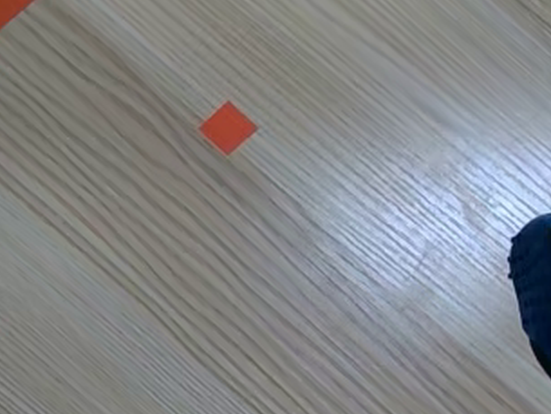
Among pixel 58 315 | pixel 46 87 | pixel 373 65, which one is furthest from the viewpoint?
pixel 373 65

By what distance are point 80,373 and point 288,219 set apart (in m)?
0.111

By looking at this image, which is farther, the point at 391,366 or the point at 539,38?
the point at 539,38

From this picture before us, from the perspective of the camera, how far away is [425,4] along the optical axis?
363 mm

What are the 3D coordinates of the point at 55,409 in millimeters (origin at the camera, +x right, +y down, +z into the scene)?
(-90, 83, 290)

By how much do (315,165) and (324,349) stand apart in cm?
8.5

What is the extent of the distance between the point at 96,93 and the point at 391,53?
0.472 feet

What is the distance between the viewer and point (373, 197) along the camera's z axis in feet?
1.092

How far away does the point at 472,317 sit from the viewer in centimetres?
32.5

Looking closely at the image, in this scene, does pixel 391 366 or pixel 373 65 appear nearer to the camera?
pixel 391 366

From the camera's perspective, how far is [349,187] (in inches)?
13.09

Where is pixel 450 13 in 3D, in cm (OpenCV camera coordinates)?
(9.1, -10.0, 36.4)

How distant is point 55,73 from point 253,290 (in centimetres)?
13.4

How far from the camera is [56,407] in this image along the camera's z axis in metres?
0.291

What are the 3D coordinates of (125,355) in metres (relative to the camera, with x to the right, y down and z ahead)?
(-0.063, 0.062, 0.299)

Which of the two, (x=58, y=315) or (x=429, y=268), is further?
(x=429, y=268)

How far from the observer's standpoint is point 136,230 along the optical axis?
31.4cm

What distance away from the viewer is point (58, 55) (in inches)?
12.95

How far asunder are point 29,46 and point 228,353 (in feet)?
0.544

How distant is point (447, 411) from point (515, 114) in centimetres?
15.2

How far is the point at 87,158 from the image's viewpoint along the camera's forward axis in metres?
0.319

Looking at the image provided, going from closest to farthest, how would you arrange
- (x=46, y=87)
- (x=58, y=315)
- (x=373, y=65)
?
(x=58, y=315), (x=46, y=87), (x=373, y=65)

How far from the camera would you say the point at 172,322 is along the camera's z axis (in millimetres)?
305
